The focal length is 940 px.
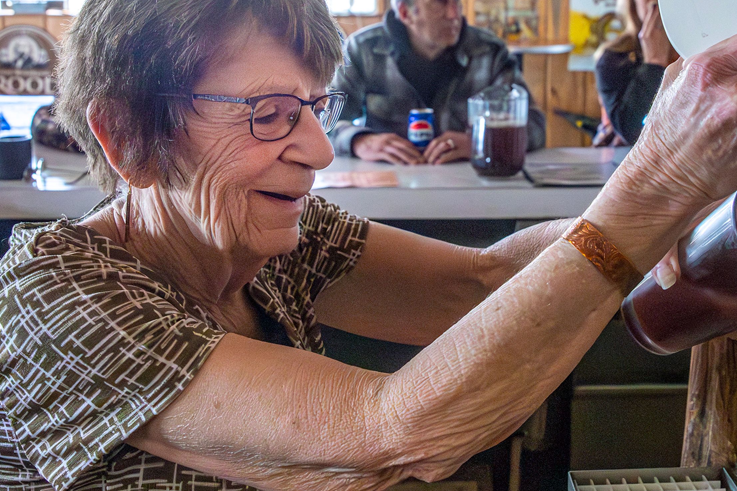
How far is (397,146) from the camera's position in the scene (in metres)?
2.75

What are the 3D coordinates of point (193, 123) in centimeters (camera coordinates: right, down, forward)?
(-19, -13, 103)

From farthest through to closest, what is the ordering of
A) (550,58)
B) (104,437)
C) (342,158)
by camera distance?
(550,58) > (342,158) > (104,437)

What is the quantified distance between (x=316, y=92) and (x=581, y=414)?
1388mm

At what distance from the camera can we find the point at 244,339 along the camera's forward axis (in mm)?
963

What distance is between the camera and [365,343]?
2.32m

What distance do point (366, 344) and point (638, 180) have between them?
1.57 m

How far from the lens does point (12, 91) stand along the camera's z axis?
550cm

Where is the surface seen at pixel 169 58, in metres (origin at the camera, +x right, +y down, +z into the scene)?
(-0.21, -0.20, 1.02)

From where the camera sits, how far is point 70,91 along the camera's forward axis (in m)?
1.12

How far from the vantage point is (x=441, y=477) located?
3.05 ft

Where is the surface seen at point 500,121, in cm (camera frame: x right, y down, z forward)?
(33, -31, 235)

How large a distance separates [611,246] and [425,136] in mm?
1958

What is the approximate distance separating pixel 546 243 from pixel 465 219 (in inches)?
36.5

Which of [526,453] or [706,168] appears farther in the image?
[526,453]

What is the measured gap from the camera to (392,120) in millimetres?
3565

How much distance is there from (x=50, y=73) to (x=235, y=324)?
14.5ft

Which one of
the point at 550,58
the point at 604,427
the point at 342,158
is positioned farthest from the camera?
the point at 550,58

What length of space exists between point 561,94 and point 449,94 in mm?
2020

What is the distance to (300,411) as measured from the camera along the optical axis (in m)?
0.89

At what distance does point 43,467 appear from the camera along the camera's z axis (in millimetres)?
1017

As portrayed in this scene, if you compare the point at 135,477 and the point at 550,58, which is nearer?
the point at 135,477

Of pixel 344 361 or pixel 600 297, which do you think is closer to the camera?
pixel 600 297
